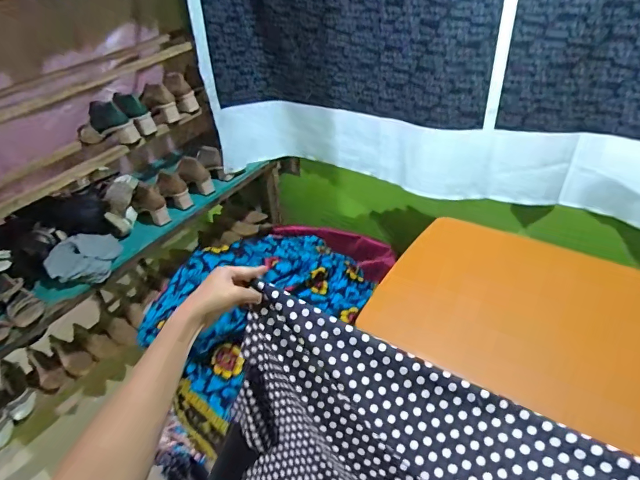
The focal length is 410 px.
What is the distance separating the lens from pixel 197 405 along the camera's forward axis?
82.3 centimetres

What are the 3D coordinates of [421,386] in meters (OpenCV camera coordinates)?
(0.127, 0.184, 0.507)

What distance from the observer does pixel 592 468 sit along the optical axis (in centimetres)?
43.3

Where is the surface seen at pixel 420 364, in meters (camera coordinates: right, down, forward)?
(0.127, 0.159, 0.513)

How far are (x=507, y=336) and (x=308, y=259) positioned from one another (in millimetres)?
517

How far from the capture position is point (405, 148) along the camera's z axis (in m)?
1.351

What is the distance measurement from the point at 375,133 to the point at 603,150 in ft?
2.201

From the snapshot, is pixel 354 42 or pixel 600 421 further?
pixel 354 42

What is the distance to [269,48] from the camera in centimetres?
152.8

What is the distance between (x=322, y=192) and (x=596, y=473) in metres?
1.543

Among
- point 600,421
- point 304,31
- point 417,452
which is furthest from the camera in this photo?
point 304,31

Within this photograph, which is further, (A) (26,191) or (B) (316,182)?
(B) (316,182)

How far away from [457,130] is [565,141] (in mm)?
291

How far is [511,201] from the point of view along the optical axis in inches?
50.61

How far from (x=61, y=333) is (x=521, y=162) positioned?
166.3 cm

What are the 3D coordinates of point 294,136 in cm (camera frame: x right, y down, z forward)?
(-10.2, -41.7, 163.8)

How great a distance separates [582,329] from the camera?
2.366 ft

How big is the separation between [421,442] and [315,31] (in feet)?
4.249

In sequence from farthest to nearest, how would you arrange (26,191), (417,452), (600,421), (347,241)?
1. (347,241)
2. (26,191)
3. (600,421)
4. (417,452)

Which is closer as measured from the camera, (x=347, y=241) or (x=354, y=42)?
(x=354, y=42)

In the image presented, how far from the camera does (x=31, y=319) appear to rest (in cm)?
108.5

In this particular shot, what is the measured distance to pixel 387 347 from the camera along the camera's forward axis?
521mm

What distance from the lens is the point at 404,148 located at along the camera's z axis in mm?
1354
